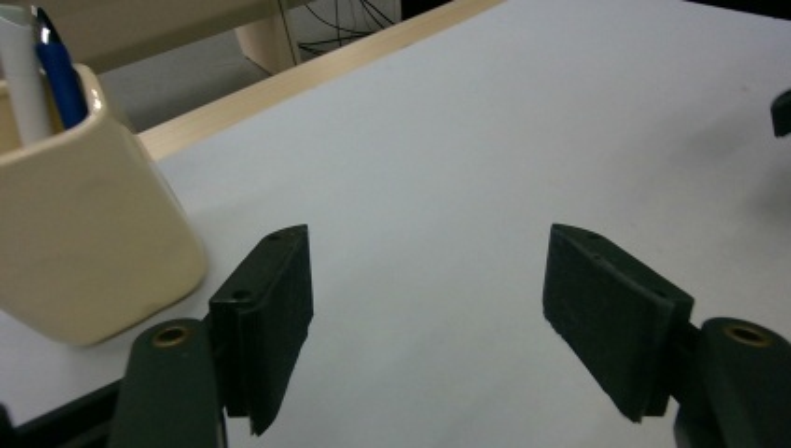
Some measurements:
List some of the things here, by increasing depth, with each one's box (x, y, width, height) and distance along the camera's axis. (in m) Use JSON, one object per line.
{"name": "beige ceramic cup", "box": [0, 65, 207, 280], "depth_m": 0.175}
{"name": "blue pen", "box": [32, 7, 56, 122], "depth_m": 0.183}

